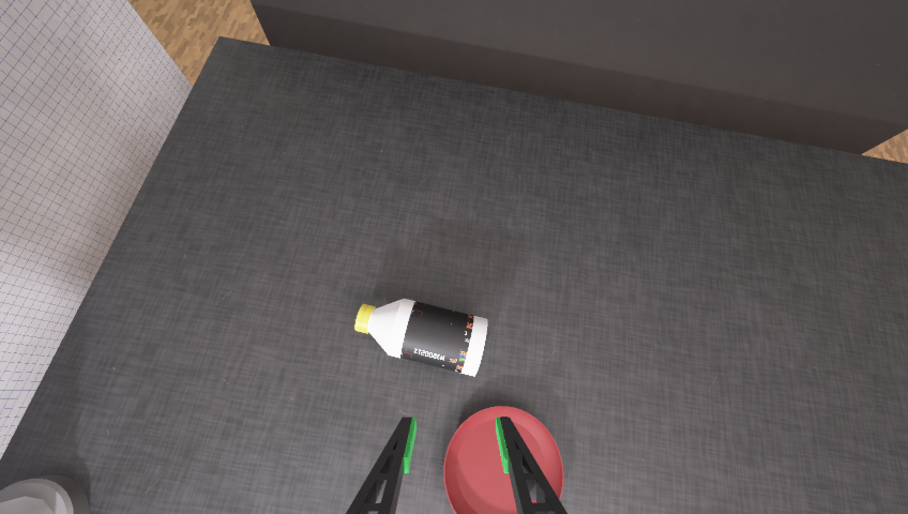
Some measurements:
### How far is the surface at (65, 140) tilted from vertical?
Approximately 0 degrees.

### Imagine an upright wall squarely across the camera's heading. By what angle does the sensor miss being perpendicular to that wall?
Approximately 20 degrees.

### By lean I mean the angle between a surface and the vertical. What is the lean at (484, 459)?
Approximately 90 degrees.

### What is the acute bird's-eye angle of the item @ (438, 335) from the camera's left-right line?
Approximately 13 degrees.

